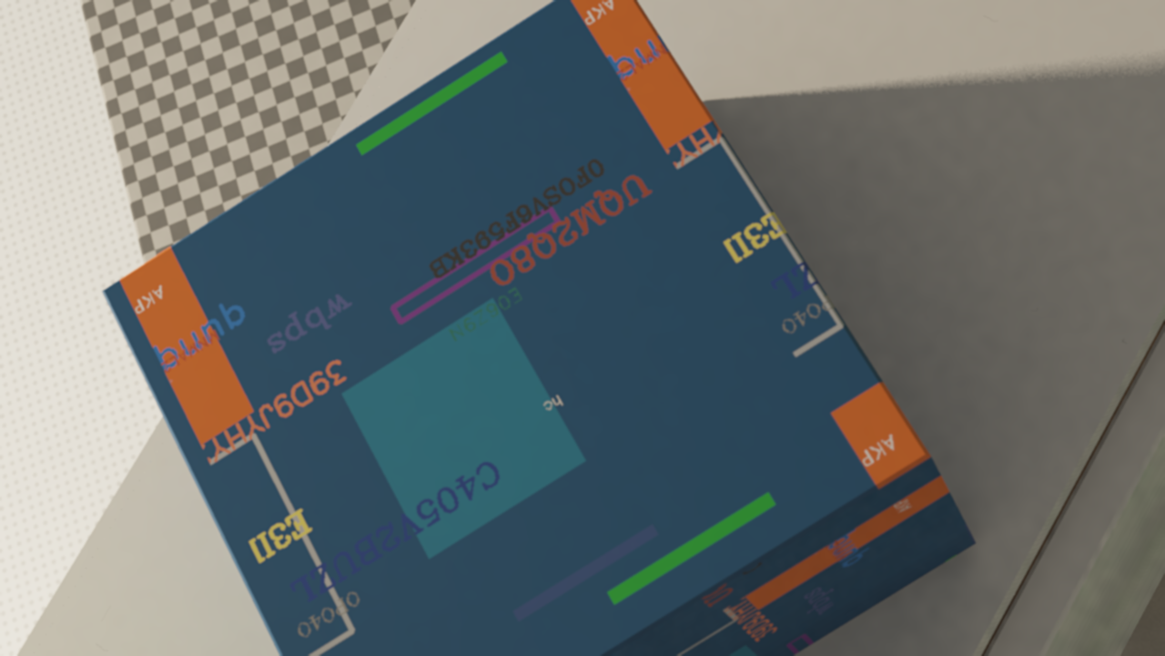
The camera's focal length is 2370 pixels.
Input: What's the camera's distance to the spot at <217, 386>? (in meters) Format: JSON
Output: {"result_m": 0.513}
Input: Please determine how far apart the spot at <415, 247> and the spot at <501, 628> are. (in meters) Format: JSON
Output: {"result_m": 0.086}
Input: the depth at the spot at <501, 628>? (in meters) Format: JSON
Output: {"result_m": 0.479}
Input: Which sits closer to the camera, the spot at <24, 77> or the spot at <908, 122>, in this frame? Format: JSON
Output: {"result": "spot at <908, 122>"}
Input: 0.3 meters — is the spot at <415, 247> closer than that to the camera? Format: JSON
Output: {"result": false}
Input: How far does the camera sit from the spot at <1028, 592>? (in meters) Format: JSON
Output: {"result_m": 0.542}
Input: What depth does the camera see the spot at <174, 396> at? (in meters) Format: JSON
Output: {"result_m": 0.515}
